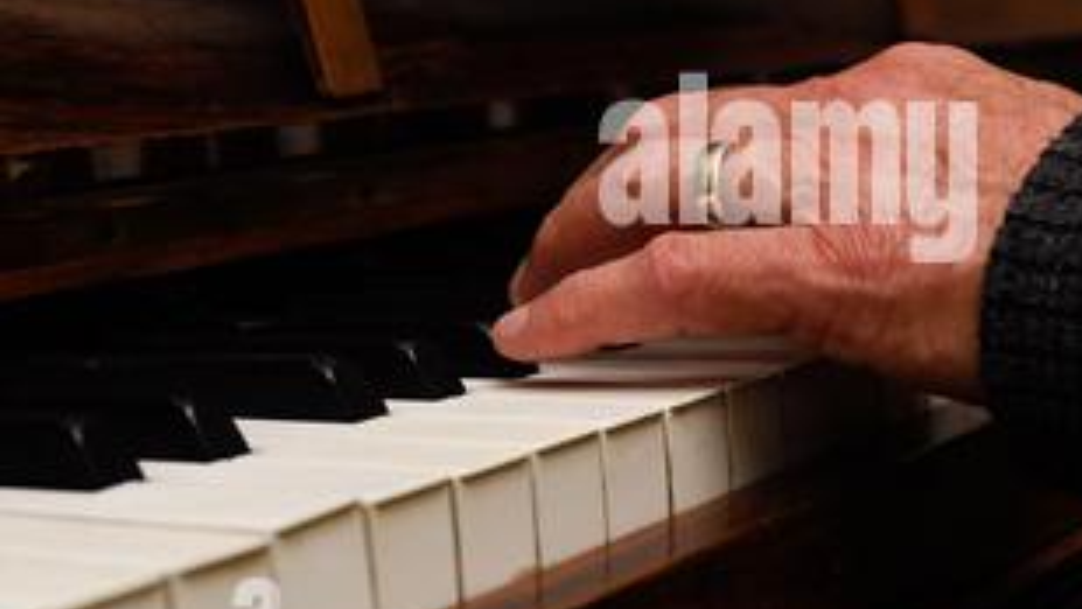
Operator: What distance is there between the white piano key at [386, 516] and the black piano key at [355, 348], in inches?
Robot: 3.9 in
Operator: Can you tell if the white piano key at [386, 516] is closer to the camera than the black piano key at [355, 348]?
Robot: yes
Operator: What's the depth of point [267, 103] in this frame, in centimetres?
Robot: 66.1 cm
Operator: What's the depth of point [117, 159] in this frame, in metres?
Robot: 0.621 m
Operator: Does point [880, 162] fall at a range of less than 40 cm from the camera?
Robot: no
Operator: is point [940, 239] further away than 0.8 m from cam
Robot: no
